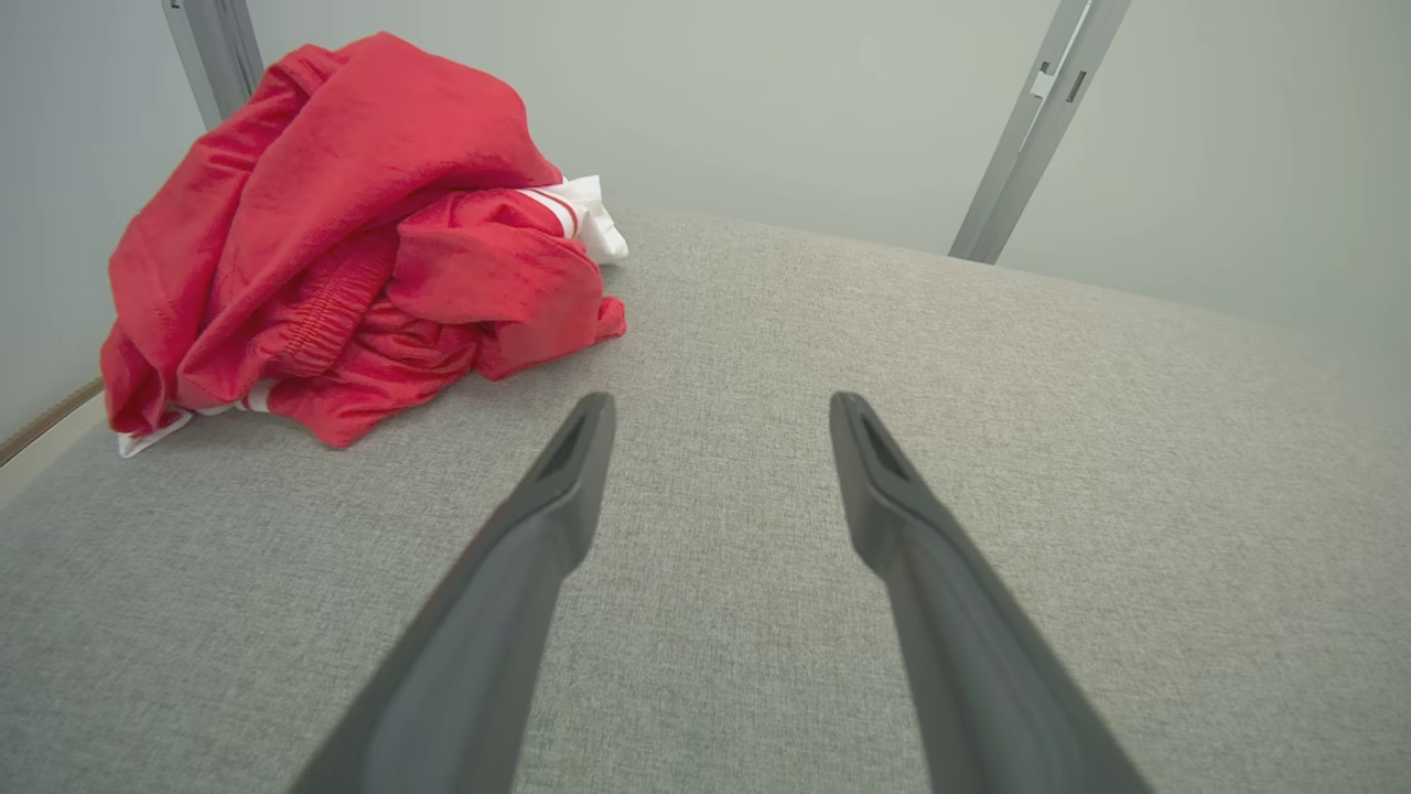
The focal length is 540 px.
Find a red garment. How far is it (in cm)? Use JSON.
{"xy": [340, 263], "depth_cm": 21.5}
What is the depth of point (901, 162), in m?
0.705
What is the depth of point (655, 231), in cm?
42.1
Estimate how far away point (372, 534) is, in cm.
20.2
